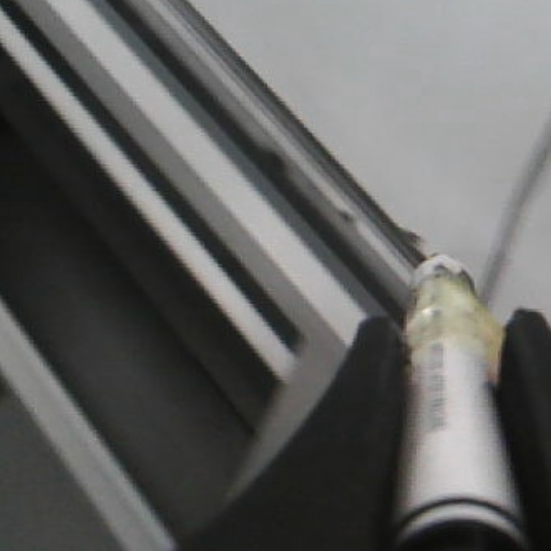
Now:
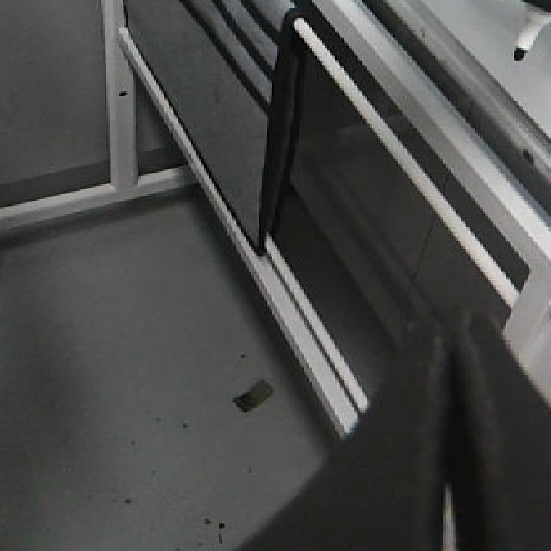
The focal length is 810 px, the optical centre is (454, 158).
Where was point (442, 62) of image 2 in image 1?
[138, 5]
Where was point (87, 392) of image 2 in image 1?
out of view
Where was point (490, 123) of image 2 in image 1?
[222, 108]
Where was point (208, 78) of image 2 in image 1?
out of view
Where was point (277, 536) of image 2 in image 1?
on the gripper
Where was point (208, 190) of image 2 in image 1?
out of view
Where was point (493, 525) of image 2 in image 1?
on the gripper
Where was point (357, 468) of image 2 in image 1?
on the gripper
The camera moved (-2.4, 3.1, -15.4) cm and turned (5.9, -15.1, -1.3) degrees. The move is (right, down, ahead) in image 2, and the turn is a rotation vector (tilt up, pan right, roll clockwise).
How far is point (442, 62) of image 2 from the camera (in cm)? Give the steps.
Same point in image 1: (138, 5)
Lens distortion: small
Corrected for the turn = (138, 5) rotated by (-5.9, 15.1, 1.3) degrees = (371, 93)
Disparity in x = 371 - 442 = -71 px
Pixels from centre = 371 - 454 = -83 px
Depth = (focal length · move right - pixels from centre · move ahead) / disparity = (810 · (-2.4) - (-83) · (-15.4)) / (-71) = (-1944 - 1278.2) / (-71) = -3222.2 / (-71) = 45.4 cm
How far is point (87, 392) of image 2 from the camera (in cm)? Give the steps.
Same point in image 1: out of view, so can't triangulate
Depth ≈ 111.6 cm
